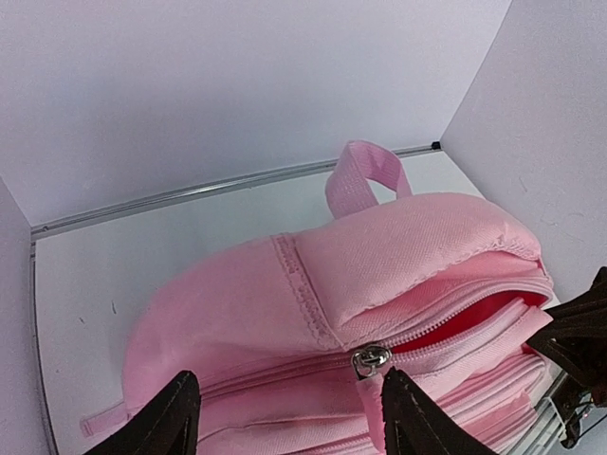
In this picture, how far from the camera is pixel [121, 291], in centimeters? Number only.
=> 49
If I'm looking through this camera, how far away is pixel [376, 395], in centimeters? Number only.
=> 10
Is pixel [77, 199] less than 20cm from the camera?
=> nope
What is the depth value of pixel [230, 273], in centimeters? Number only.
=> 13
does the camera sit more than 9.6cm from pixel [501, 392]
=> yep
